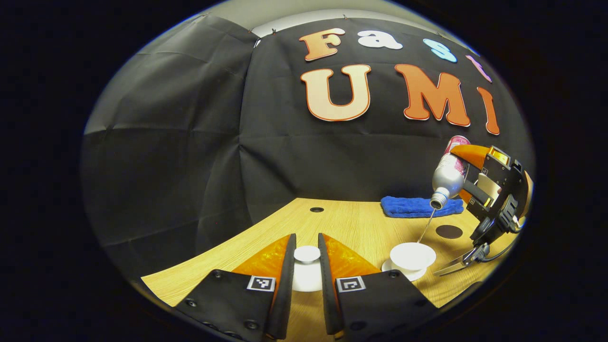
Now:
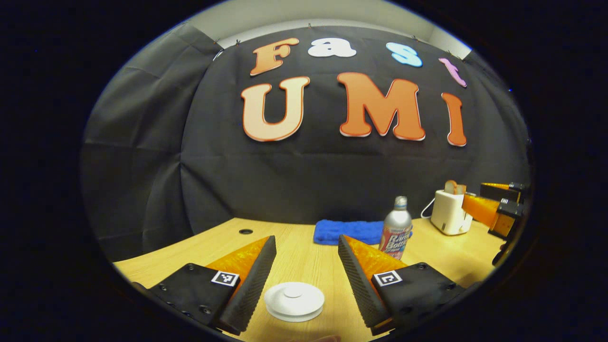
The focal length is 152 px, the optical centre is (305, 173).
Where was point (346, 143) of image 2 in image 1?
[409, 125]
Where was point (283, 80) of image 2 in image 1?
[344, 67]
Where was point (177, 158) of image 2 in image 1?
[236, 140]
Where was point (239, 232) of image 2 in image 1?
[310, 210]
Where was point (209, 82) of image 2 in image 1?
[260, 65]
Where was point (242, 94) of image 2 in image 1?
[302, 77]
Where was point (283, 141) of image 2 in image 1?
[352, 121]
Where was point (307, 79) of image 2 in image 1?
[367, 66]
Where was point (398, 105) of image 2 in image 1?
[447, 95]
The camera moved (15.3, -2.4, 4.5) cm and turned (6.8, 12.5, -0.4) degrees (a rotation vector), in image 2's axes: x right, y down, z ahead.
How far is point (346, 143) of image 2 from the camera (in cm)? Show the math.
Match in image 1: (409, 125)
Lens distortion: too large to triangulate
Estimated depth ≈ 54.5 cm
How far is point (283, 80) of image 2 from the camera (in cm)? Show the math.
Match in image 1: (344, 67)
Lens distortion: too large to triangulate
Estimated depth ≈ 55.3 cm
